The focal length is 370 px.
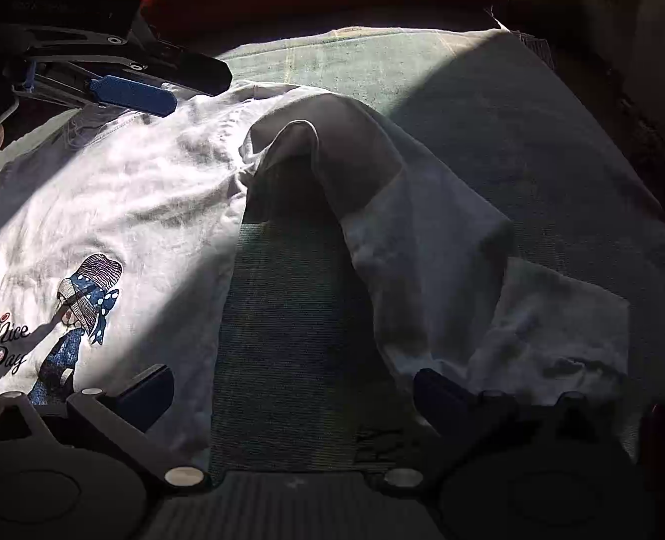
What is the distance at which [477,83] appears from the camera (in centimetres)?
32.5

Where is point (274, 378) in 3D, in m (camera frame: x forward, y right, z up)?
(0.190, -0.030, -0.058)

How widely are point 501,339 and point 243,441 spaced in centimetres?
14.5

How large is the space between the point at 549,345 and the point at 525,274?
0.149 ft

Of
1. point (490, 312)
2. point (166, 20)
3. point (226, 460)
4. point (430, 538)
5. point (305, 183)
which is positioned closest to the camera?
point (430, 538)

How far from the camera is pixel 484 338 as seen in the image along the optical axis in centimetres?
18.5

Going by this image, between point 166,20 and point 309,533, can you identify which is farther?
point 166,20

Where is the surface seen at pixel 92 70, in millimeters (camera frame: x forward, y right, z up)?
(146, -124, 109)

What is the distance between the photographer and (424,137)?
0.279 m

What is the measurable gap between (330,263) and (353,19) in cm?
43.8

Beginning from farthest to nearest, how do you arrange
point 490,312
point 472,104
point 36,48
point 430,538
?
point 472,104 → point 490,312 → point 36,48 → point 430,538

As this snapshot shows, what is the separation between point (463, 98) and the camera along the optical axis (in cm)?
30.9

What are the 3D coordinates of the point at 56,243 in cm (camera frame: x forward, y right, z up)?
(27.0, -24.8, 2.7)

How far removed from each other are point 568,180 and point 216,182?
0.911 ft

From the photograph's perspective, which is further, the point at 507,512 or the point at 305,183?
the point at 305,183

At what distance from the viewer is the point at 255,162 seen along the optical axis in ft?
0.918

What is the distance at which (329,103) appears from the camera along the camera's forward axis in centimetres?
24.7

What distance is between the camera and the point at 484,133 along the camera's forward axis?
27.3cm

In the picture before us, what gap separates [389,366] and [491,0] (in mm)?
641

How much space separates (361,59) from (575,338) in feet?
1.162

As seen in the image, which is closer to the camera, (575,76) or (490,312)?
(490,312)

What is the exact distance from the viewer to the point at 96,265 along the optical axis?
0.247 meters

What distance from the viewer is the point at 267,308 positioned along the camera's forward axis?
214mm
